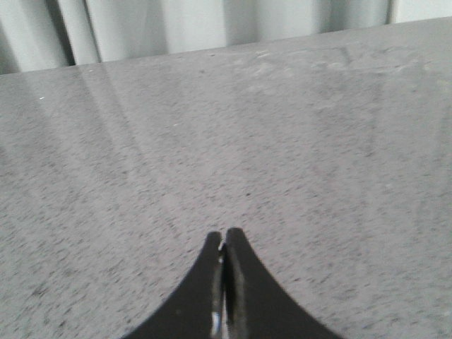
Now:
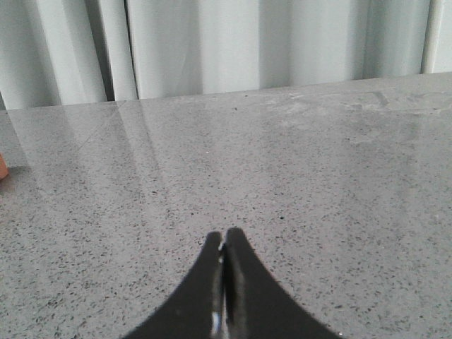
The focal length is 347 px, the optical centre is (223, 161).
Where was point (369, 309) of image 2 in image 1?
[322, 280]
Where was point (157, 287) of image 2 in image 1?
[133, 272]
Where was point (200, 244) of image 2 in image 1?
[172, 226]
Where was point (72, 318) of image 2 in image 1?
[57, 306]
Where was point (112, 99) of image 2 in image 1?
[73, 64]
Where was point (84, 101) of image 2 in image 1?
[43, 67]
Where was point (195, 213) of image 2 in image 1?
[166, 194]
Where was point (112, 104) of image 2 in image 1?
[74, 70]
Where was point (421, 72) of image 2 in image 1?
[386, 22]
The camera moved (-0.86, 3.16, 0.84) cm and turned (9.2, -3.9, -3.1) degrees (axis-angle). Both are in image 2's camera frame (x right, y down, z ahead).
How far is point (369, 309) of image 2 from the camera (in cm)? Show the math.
Match in image 1: (322, 280)
Lens distortion: small
With the camera's turn undone = (322, 280) rotated by (-9.2, 3.9, 3.1) degrees = (348, 357)
Parallax in y = 357 − 309 = 48 px
Pixels from centre = 357 − 161 = 196 px
Depth = (focal length × move down − pixels from centre × move ahead) ÷ parallax = (347 × 3.16 − 196 × 0.84) ÷ 48 = (1096.52 − 164.64) ÷ 48 = 931.88 ÷ 48 = 19.4 cm
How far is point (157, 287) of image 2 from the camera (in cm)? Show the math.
Match in image 1: (133, 272)
Lens distortion: small
With the camera's turn undone = (133, 272) rotated by (-9.2, 3.9, 3.1) degrees = (145, 330)
Parallax in y = 330 − 287 = 43 px
Pixels from centre = 330 − 161 = 169 px
Depth = (focal length × move down − pixels from centre × move ahead) ÷ parallax = (347 × 3.16 − 169 × 0.84) ÷ 43 = (1096.52 − 141.96) ÷ 43 = 954.56 ÷ 43 = 22.2 cm
